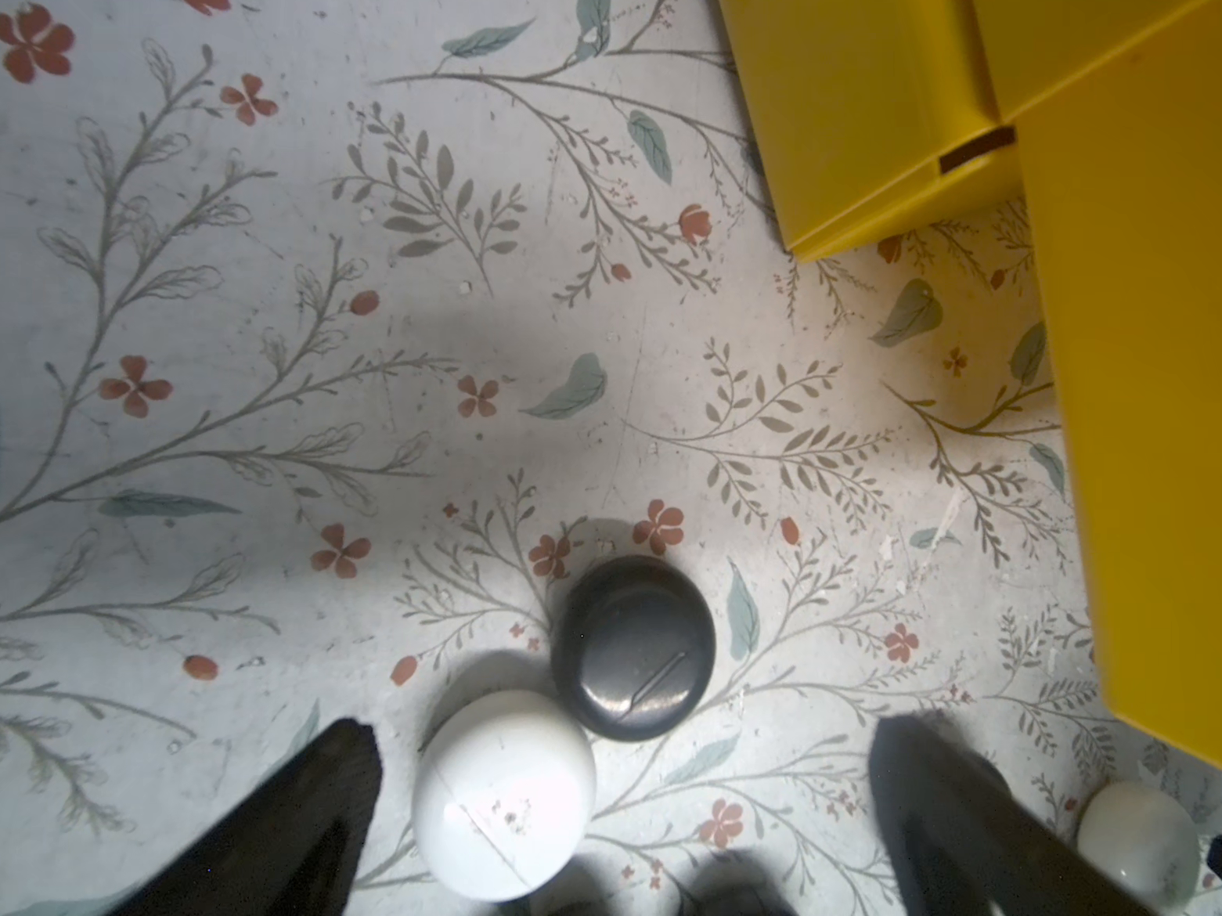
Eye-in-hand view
What's the actual width across the black case near (x=633, y=647)? Answer: 4.7 cm
Please tell me the depth of the black case near (x=633, y=647) as seen from the camera. Answer: 14.5 cm
What is the depth value of the white case near (x=501, y=794)? Answer: 13.5 cm
